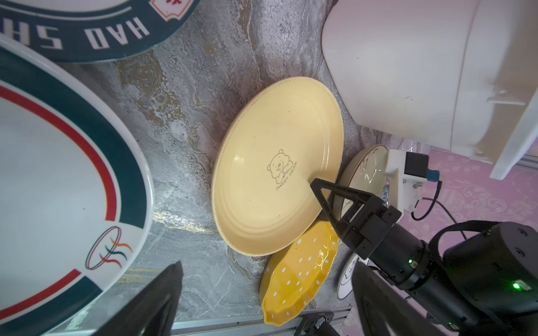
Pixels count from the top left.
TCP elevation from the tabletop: 4.5 inches.
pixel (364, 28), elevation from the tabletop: 2.1 inches.
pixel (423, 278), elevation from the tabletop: 6.2 inches.
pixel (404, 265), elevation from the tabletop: 5.6 inches.
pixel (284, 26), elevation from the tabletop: 0.0 inches.
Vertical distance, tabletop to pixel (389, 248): 4.9 inches.
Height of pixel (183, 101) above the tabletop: 0.0 inches.
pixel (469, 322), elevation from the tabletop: 7.8 inches.
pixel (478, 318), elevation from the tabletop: 8.0 inches.
